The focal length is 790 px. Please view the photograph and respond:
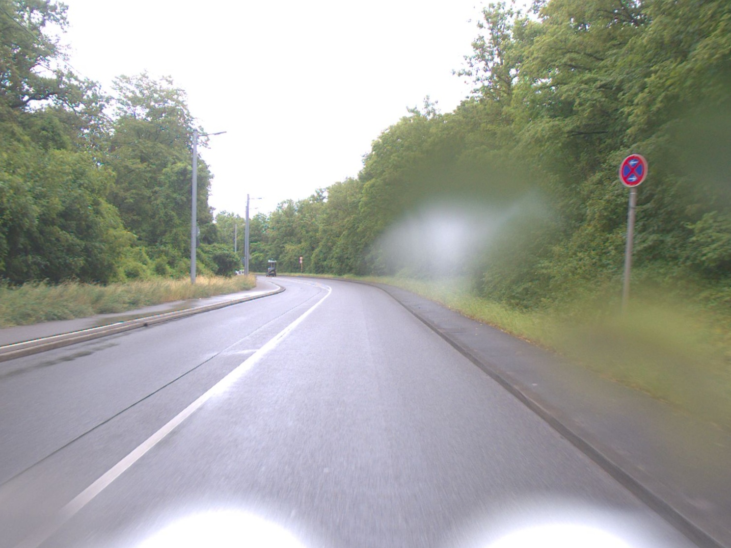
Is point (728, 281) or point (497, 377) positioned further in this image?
point (728, 281)

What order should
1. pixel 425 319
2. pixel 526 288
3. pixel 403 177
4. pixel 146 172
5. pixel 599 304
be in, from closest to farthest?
pixel 599 304 → pixel 425 319 → pixel 526 288 → pixel 146 172 → pixel 403 177

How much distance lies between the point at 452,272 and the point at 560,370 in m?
43.5

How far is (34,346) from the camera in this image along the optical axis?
568 inches

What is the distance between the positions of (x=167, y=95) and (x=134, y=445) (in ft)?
211

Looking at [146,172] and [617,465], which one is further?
[146,172]

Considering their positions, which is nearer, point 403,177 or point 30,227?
point 30,227

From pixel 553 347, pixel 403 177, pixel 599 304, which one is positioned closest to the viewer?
pixel 553 347

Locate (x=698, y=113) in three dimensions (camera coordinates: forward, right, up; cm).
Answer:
(1777, 755, 346)

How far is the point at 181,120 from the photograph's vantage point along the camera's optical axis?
6985cm

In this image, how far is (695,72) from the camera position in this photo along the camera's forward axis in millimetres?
15028

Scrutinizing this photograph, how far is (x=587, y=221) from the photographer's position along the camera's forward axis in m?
21.9

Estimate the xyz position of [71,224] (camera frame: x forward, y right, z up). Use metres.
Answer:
(30.15, -11.10, 1.76)

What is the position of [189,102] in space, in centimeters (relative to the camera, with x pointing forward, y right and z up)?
(6849, -1518, 1414)

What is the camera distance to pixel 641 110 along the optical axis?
17.9 metres

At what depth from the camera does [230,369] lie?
1224cm

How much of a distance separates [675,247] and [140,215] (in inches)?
2086

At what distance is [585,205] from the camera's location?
76.5 ft

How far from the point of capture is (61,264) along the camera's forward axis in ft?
98.5

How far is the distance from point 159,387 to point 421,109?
205 ft

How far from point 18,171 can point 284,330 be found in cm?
1295

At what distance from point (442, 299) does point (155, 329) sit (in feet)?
47.0

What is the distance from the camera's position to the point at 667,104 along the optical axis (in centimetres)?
1870
